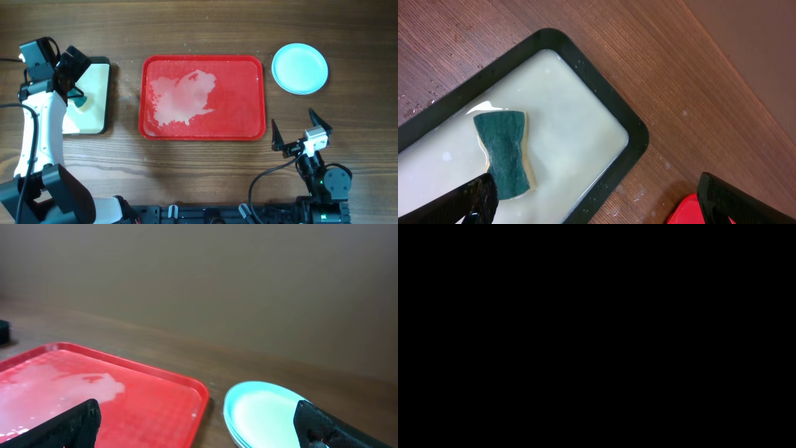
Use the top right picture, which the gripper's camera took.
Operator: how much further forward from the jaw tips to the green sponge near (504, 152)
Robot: 9.2cm
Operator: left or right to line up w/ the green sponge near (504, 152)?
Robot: Left
